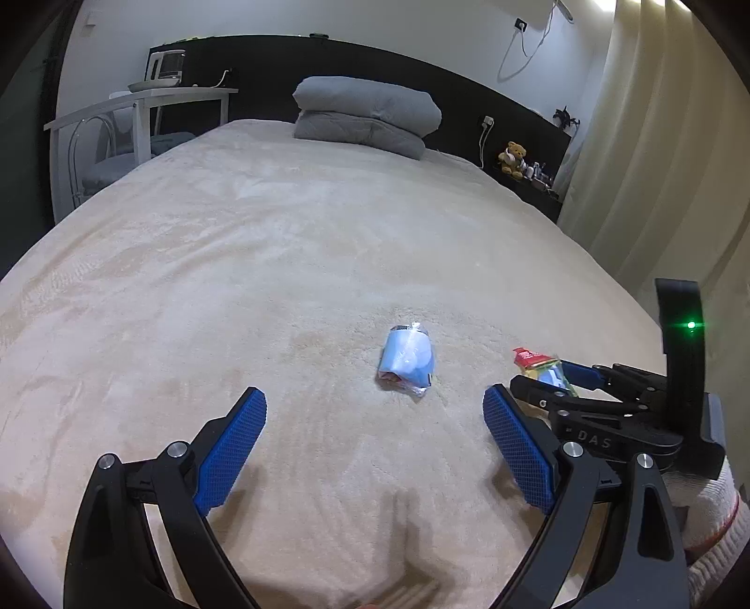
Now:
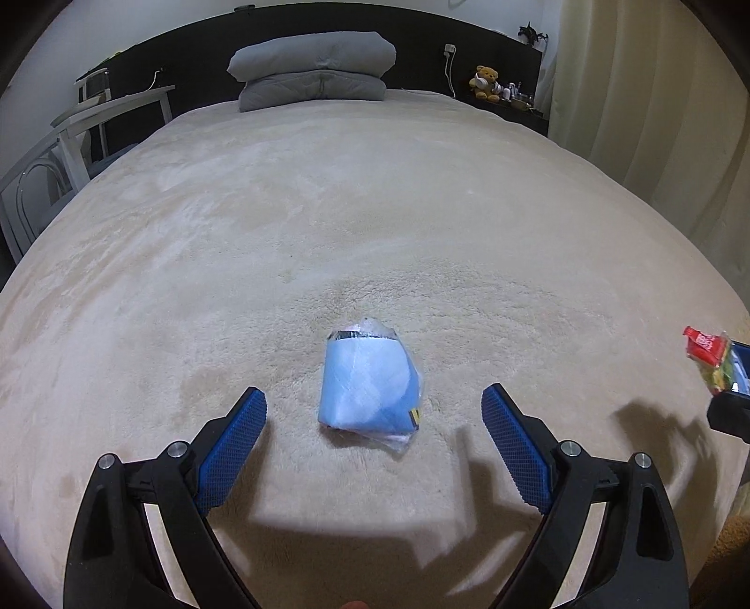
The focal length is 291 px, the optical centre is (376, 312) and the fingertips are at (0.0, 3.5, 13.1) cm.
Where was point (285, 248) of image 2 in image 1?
[357, 275]
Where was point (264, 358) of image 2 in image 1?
[348, 334]
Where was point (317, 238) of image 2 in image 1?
[377, 274]
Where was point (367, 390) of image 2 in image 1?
[411, 356]
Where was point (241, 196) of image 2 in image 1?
[320, 227]
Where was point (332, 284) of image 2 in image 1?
[388, 304]
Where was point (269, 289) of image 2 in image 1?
[348, 297]
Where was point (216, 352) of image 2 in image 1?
[318, 324]
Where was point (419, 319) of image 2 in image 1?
[434, 335]
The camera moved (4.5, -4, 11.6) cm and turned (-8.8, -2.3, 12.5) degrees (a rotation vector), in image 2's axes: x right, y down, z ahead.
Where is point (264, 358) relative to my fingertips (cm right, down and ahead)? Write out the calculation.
Match in image 1: (348, 334)
Lens distortion: too large to triangulate
Estimated depth ≈ 14.4 cm
Right of the camera ≈ -6.0 cm
Down from the camera ≈ 2.4 cm
From the fingertips = (right, down, depth) - fingertips = (-6.0, 2.4, 14.4) - (0.0, 3.5, 13.1) = (-6.0, -1.1, 1.3) cm
If I closed now, would that point be between the fingertips? no
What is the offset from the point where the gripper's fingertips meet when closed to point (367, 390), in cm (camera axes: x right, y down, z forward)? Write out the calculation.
Match in image 1: (411, 356)
Lens distortion: small
With the camera's turn undone = (411, 356) rotated by (8.8, 2.3, -12.5) degrees = (426, 302)
Shift in y = 302 - 390 = -88 px
Pixels from centre = 302 - 312 = -10 px
Depth = (focal length × move down - pixels from centre × move ahead) / shift = (291 × (-4) - (-10) × 11.6) / (-88) = (-1164 - (-116)) / (-88) = -1048 / (-88) = 11.9 cm
Right of the camera = (x - centre x) × depth / focal length = (367 - 376) × 11.9 / 291 = -0.4 cm
Down from the camera = (y - centre y) × depth / focal length = (390 - 312) × 11.9 / 291 = 3.2 cm
From the fingertips = (right, down, depth) - fingertips = (-0.4, 3.2, 11.9) - (0.0, 3.5, 13.1) = (-0.4, -0.3, -1.2) cm
If I closed now, would that point be between the fingertips? yes
